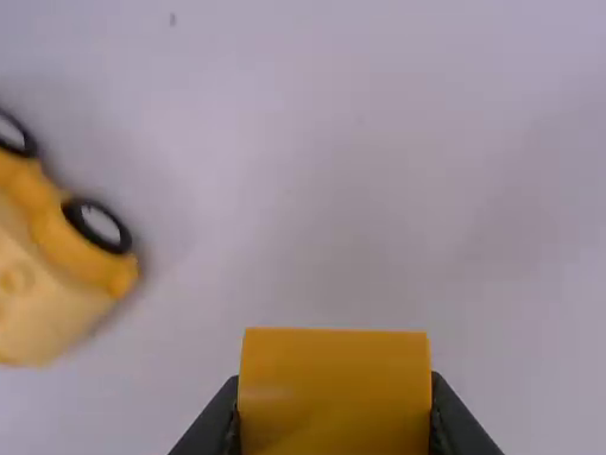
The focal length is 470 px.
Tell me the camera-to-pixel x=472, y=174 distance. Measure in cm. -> Roughly 18.0cm.
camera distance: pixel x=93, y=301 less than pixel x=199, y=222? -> Yes.
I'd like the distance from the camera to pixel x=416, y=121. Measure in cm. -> Roughly 17.8cm.
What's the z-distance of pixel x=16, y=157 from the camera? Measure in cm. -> Roughly 16.6cm.
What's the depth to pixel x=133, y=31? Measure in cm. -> Roughly 17.8cm.
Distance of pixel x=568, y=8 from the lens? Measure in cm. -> Roughly 17.2cm.
